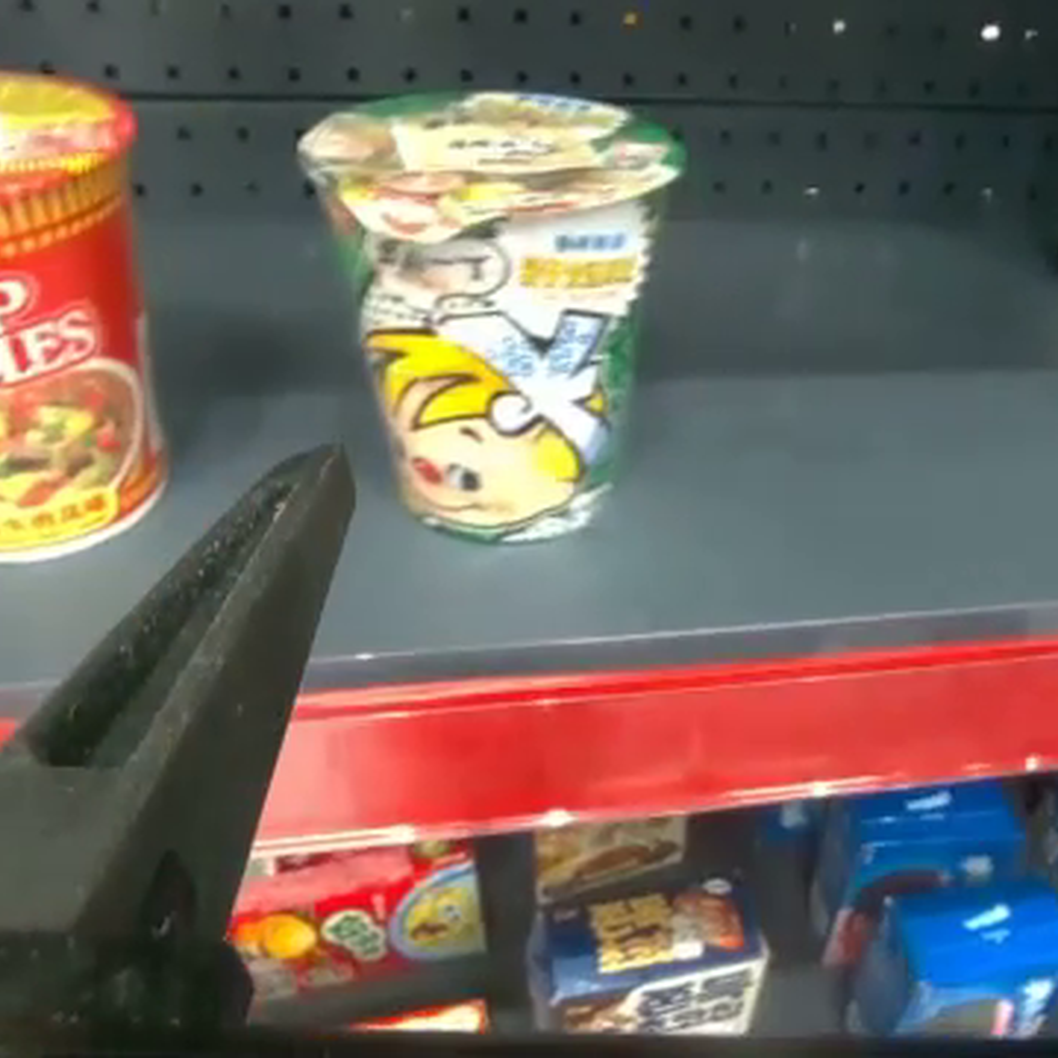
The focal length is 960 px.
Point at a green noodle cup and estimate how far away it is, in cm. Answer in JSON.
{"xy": [489, 189], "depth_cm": 20.9}
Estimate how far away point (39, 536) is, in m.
0.255
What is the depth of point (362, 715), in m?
0.235
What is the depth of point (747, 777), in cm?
26.5
